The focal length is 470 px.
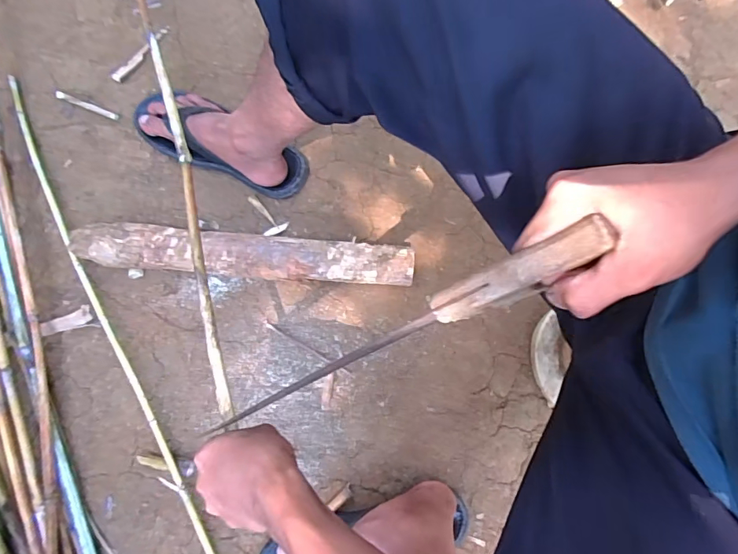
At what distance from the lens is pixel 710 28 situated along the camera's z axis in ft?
2.74

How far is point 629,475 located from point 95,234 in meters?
0.72

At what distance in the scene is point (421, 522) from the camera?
548 millimetres

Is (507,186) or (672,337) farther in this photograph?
(507,186)

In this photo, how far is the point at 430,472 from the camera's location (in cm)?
67.3

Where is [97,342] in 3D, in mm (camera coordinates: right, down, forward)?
(-410, 99, 712)

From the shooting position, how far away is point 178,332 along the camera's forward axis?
71.0cm

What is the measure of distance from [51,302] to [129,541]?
1.197 ft

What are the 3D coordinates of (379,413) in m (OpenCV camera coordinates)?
(0.016, 0.199, 0.689)

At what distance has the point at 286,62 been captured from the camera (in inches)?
17.67

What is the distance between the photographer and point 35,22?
2.751 ft

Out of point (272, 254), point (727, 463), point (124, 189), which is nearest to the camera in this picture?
point (727, 463)

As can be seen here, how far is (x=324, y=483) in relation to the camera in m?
0.66

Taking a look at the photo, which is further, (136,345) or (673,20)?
(673,20)

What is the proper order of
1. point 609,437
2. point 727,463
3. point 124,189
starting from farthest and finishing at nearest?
point 124,189, point 609,437, point 727,463

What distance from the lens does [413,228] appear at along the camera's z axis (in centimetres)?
75.9

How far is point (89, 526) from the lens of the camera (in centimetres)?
64.1

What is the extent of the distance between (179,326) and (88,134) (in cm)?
36.7

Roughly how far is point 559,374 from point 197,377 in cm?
52.7

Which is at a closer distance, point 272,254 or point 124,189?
point 272,254

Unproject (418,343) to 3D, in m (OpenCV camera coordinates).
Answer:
(0.076, 0.101, 0.720)

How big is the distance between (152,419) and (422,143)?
528 millimetres

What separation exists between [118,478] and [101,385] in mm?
133
